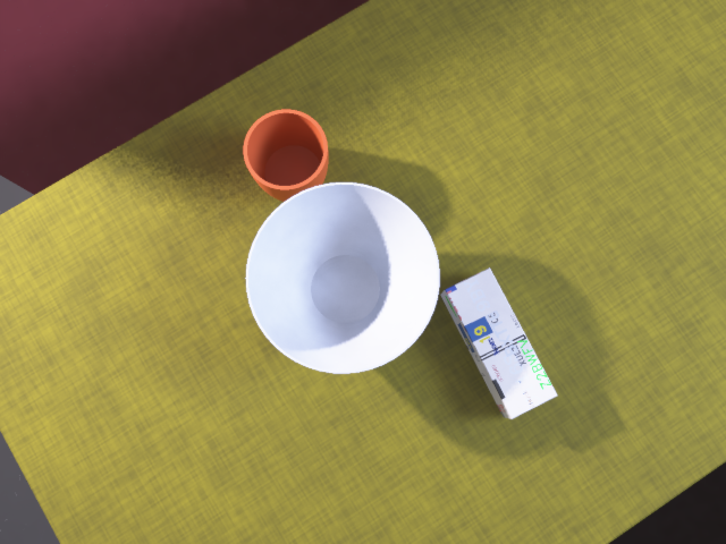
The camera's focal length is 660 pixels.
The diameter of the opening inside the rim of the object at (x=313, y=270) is 6.2 in.
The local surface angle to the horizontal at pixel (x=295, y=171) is 0 degrees.
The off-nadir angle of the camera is 10 degrees.
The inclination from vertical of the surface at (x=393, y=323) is 32 degrees.
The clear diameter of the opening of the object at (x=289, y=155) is 2.7 in.
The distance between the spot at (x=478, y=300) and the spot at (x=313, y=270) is 6.1 in.
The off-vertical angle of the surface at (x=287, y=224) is 29 degrees.
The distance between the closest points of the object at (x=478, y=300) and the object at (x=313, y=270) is 1.2 in.
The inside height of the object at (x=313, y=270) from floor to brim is 3.0 in.
